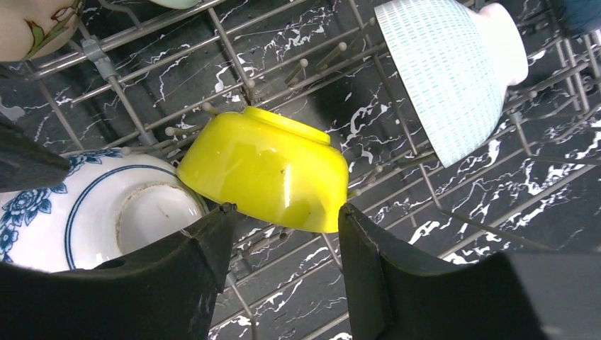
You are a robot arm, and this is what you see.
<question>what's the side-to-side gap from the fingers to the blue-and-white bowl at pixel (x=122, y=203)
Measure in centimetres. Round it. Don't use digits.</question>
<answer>left seven centimetres</answer>
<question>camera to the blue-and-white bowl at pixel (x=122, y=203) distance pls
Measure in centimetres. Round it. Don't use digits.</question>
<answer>fourteen centimetres</answer>
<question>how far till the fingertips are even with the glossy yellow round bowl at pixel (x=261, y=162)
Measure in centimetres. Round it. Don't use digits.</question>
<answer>two centimetres</answer>
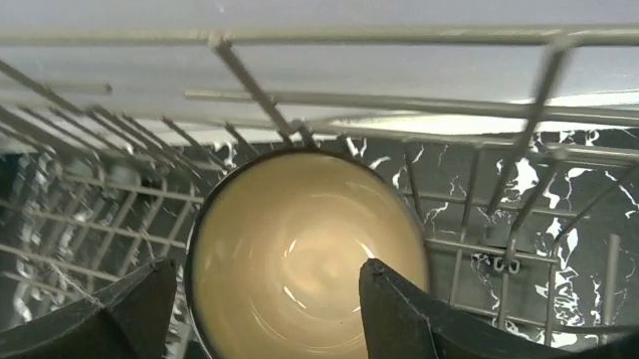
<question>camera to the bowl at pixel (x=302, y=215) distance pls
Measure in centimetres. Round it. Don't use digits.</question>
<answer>twenty-four centimetres</answer>
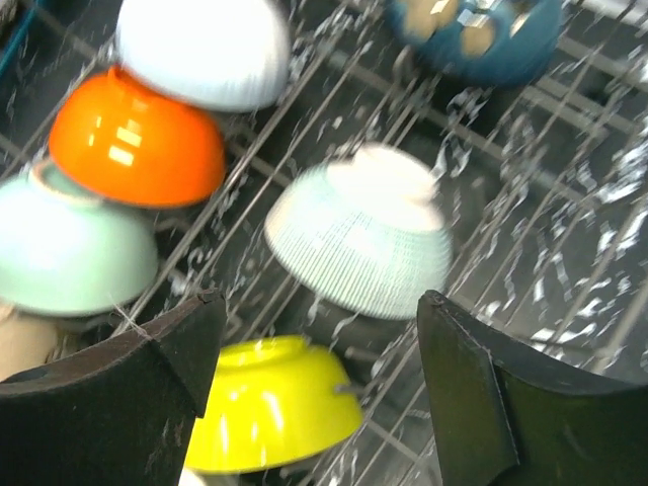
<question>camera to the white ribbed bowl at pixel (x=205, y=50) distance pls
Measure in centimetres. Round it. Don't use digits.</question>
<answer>twenty-seven centimetres</answer>
